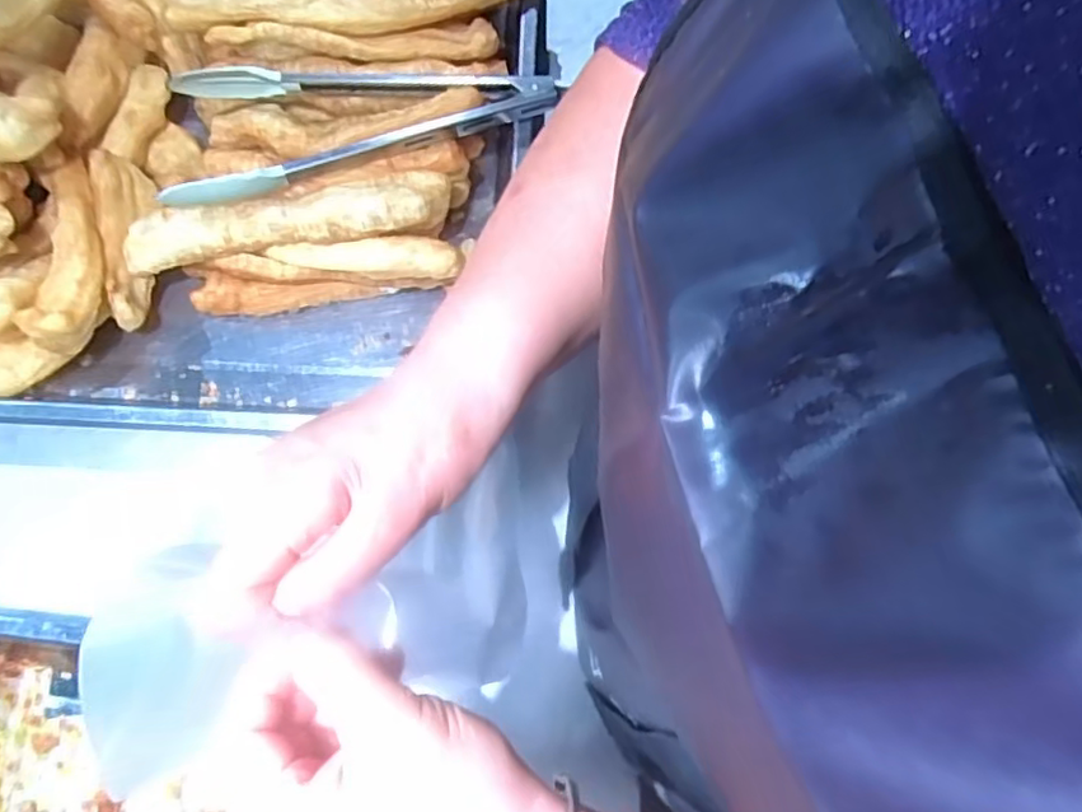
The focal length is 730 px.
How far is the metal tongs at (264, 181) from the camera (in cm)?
55.3
